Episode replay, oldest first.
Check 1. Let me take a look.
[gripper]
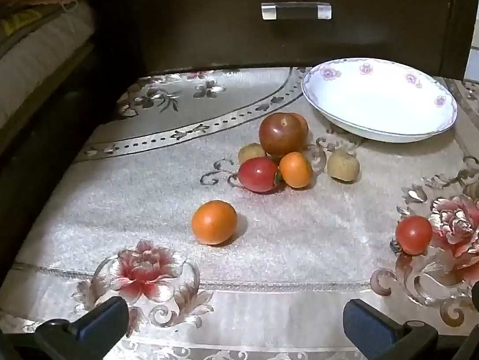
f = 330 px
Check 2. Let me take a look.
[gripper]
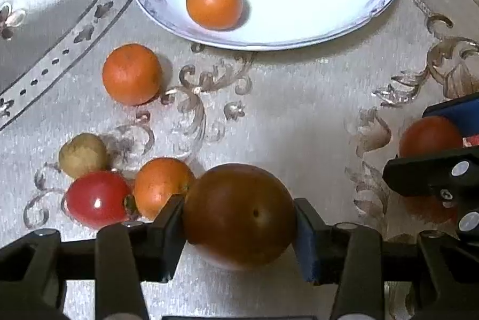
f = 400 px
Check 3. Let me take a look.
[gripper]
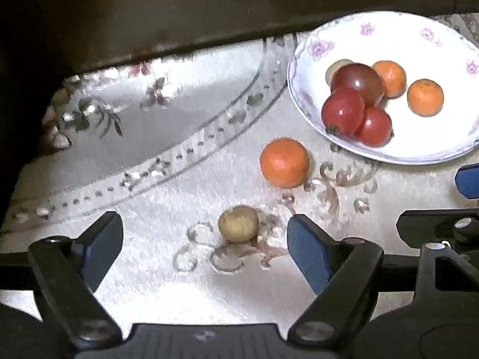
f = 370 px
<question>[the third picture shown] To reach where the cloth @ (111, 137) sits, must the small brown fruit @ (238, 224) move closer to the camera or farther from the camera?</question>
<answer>Farther.</answer>
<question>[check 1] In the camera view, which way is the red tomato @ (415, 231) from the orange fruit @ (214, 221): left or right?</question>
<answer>Right.</answer>
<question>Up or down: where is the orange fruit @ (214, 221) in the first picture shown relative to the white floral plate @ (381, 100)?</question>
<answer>Down.</answer>
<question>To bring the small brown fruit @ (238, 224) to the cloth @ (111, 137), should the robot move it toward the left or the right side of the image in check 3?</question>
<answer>Left.</answer>
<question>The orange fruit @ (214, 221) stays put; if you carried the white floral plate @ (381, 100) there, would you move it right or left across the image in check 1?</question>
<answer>Left.</answer>
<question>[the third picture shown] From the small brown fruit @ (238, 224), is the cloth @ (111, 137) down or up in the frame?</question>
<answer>Up.</answer>
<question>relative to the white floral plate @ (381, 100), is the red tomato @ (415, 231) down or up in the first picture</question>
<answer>Down.</answer>
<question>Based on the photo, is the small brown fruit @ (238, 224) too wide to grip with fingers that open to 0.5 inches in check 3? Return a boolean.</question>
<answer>True</answer>
